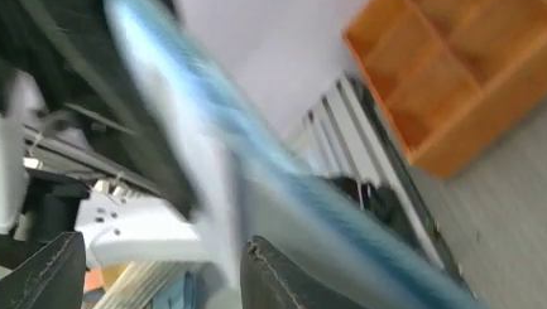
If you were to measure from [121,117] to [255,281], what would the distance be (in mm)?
95

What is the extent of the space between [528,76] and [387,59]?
0.184 m

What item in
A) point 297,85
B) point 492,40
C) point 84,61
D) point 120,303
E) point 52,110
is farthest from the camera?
point 120,303

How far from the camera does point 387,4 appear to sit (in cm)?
70.7

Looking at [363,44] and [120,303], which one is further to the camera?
[120,303]

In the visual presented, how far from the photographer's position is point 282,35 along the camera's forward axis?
0.735 meters

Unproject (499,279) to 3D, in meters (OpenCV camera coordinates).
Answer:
(0.181, 0.103, 0.483)

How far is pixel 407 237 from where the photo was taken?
1.885 feet

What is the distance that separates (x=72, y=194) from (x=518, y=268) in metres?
0.392

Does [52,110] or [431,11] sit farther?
[431,11]

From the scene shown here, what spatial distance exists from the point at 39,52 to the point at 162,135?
0.072 m

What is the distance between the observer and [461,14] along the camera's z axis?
631 millimetres

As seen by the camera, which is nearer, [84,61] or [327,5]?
[84,61]

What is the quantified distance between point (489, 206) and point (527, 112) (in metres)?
0.089

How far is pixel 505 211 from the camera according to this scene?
0.506 m

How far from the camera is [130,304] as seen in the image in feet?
3.122

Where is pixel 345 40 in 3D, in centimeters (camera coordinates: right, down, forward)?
(8.6, -14.3, 72.3)

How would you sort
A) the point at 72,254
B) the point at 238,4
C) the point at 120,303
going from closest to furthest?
the point at 72,254 < the point at 238,4 < the point at 120,303

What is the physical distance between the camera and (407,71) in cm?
66.3

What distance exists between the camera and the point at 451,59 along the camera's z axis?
22.32 inches

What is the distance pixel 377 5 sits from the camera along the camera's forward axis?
0.714m

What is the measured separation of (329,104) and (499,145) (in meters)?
0.287

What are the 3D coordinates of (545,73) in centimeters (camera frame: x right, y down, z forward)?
(22.1, -6.7, 50.6)
